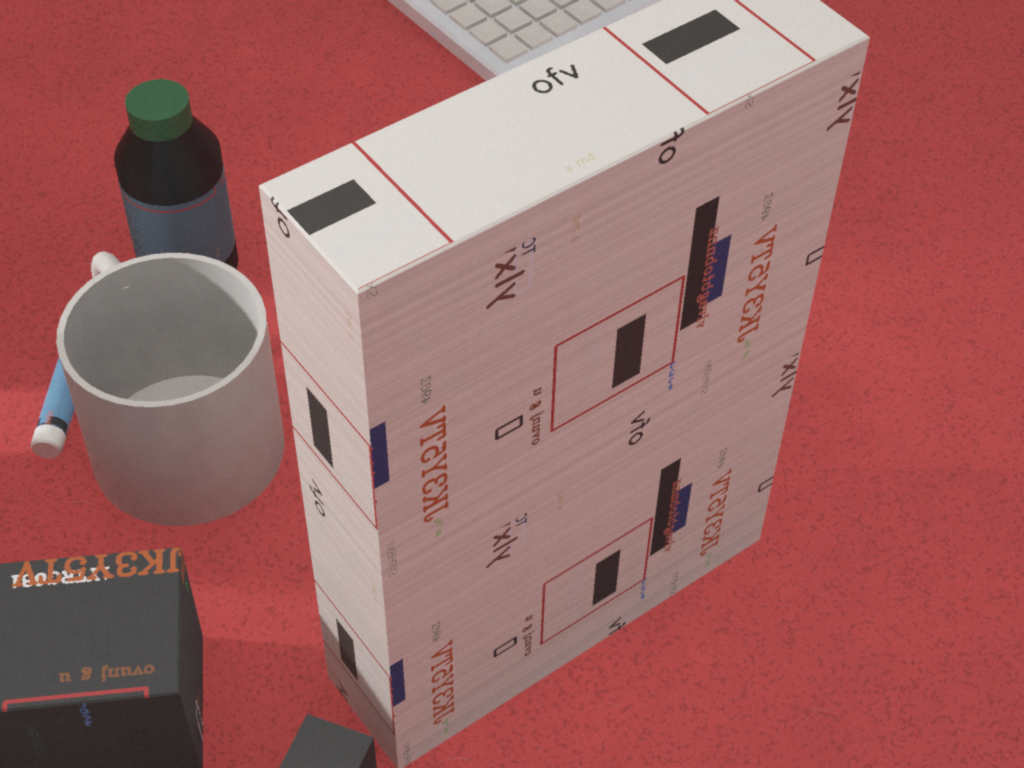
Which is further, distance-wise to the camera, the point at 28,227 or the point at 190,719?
the point at 28,227

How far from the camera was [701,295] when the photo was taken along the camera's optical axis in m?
0.584

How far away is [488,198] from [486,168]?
1.3 cm

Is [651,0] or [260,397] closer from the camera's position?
[260,397]

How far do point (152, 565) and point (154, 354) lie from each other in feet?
0.527

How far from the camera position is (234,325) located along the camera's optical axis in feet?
2.551

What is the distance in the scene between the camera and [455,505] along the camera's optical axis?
0.574 meters

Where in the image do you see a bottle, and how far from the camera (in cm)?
(173, 177), 79.5 cm

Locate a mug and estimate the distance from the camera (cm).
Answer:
[170, 355], 80.2 cm

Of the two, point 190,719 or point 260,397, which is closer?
point 190,719

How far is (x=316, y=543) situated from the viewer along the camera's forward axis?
24.69 inches

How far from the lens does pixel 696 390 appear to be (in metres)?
0.628

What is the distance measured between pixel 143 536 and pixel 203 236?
0.159 metres

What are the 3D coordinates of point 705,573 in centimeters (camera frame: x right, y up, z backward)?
(8.7, -8.5, -74.8)

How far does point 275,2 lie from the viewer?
1.014 m

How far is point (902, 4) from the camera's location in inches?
40.17

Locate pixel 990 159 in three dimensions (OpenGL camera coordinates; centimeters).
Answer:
(26.7, 12.5, -93.0)

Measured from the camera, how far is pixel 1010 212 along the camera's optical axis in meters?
0.903

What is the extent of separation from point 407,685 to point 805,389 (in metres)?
0.282
